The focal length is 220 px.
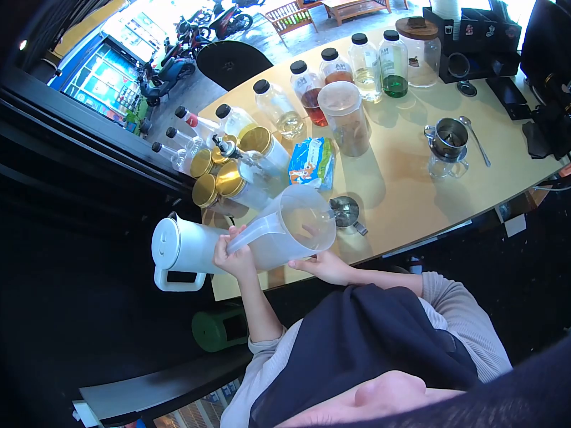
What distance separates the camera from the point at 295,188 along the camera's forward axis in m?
0.42

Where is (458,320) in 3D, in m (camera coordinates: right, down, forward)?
(0.252, 0.159, 0.220)

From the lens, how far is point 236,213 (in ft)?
2.25

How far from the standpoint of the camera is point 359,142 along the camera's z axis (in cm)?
51.7

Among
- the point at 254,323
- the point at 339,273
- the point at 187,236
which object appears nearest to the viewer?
the point at 339,273

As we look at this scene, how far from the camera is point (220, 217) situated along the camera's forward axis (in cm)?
73.0

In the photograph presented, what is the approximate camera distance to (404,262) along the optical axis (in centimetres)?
126.6

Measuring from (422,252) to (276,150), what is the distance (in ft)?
3.94

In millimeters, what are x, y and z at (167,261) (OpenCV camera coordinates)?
(-285, 110, 464)

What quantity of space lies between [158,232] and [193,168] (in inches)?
8.34

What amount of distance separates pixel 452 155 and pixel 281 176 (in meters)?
0.43

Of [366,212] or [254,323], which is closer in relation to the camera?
[254,323]

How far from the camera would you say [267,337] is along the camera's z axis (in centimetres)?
42.3

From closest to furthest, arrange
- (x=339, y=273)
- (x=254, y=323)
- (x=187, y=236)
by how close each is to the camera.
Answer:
(x=339, y=273) → (x=254, y=323) → (x=187, y=236)

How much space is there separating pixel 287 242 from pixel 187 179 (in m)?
0.51

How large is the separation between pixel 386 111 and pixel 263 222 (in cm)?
51.6

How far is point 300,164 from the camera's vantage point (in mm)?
570

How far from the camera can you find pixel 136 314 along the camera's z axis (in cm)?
119.9

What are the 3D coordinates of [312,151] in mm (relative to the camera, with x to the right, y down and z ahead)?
(69, -163, 551)

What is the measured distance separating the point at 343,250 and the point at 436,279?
0.786 ft

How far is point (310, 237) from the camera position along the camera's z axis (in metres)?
0.45

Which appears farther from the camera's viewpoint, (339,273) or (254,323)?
(254,323)
